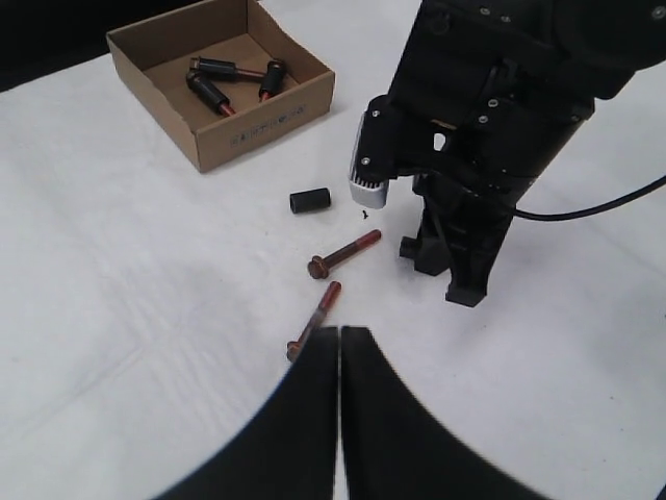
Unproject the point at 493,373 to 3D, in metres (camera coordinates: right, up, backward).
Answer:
(0.121, -0.110, -0.389)

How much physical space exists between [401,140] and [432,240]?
10.0 centimetres

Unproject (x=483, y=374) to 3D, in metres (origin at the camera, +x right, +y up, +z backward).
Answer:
(0.112, -0.110, -0.388)

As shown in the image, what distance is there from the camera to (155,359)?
0.363m

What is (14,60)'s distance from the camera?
0.509m

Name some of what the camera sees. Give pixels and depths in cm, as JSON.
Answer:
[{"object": "spare sleeve", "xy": [309, 201], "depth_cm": 43.7}, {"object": "cardboard box", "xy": [265, 119], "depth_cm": 45.5}]

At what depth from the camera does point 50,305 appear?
14.72 inches

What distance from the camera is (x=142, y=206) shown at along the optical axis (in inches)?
16.86

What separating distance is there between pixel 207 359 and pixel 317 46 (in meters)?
0.363

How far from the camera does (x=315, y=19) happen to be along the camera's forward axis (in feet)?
1.944

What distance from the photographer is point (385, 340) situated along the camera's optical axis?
393mm

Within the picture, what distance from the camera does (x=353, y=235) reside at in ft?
1.442

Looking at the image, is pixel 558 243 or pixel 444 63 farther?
pixel 558 243

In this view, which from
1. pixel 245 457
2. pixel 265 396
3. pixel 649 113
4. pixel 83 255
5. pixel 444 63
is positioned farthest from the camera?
pixel 649 113

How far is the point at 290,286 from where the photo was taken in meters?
0.406

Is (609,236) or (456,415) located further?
(609,236)

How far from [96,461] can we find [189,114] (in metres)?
0.302

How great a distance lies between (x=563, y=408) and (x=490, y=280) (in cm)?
10.9
